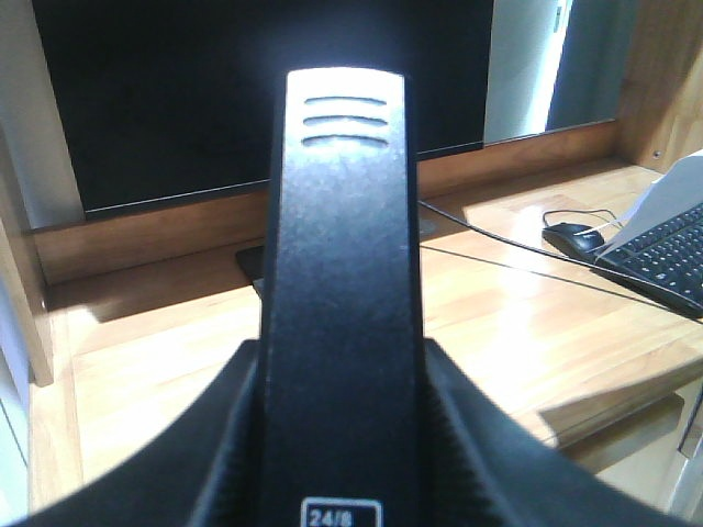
**Please give distance of pixel (483, 270) from the stapler at (339, 273).
A) 333 millimeters B) 702 millimeters**
B)

**Which one is closer to the lens, the stapler at (339, 273) or pixel (653, 246), in this image?
A) the stapler at (339, 273) B) pixel (653, 246)**
A)

**ok so pixel (193, 17) and pixel (483, 270), which one is further away from the camera in this shot
A) pixel (193, 17) B) pixel (483, 270)**
B)

**how far pixel (134, 306) from pixel (449, 331)
A) 221 millimeters B) 402 millimeters C) 121 millimeters D) 730 millimeters**
B)

**Can you measure pixel (653, 246) to pixel (324, 312)?
A) 801 millimeters B) 529 millimeters**
A)

**Which of pixel (324, 312) and pixel (504, 158) is at the front, depth-wise?
A) pixel (324, 312) B) pixel (504, 158)**
A)

**Pixel (449, 331) is less than 300 millimeters from camera, true?
A) No B) Yes**
A)

**Estimate the distance that separates pixel (504, 158) and pixel (193, 17).
A) 157 millimeters B) 694 millimeters C) 258 millimeters D) 423 millimeters**
B)

